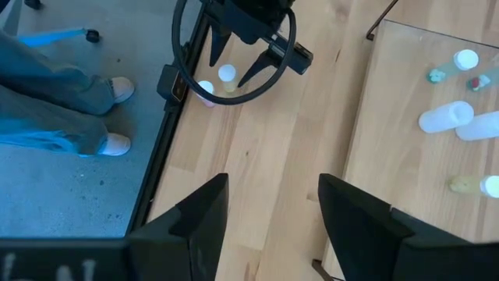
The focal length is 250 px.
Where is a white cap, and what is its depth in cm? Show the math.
Pixel: (466, 59)
Edges: (456, 64), (476, 54)
Size in pixels = sqrt((476 - 456)^2 + (64 - 54)^2) = 22 px
Physical size ≈ 2.9 cm
Distance from the camera = focal length * physical size / size in pixels = 250 * 2.9 / 22 = 33.0 cm
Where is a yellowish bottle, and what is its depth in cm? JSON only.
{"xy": [468, 184], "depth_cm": 33.6}
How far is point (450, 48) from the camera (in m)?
0.402
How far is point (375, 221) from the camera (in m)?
0.066
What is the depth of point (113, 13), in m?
1.358
